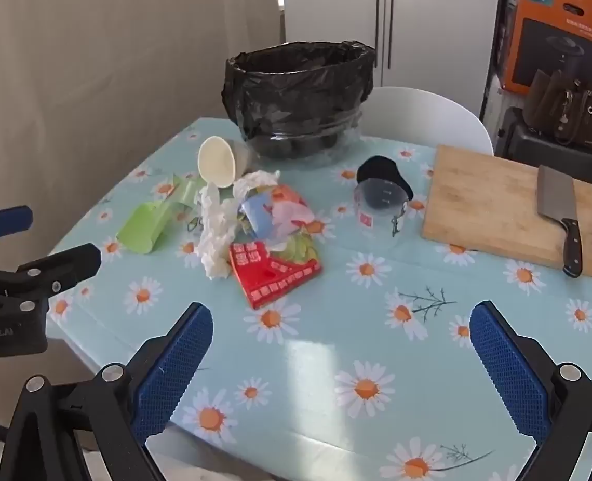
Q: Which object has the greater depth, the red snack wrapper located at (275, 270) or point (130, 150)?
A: The farther one is point (130, 150).
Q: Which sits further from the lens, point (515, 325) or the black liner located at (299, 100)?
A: The black liner located at (299, 100) is deeper.
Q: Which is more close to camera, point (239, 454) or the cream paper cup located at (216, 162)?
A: Looks like point (239, 454).
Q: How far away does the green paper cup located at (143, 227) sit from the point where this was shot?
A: 45.2 cm or so.
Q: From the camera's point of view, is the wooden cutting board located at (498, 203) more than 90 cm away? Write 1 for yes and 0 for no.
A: 0
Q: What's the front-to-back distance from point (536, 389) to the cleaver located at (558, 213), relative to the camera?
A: That's about 32.3 cm.
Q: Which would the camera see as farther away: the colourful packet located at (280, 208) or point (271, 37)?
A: It would be point (271, 37).
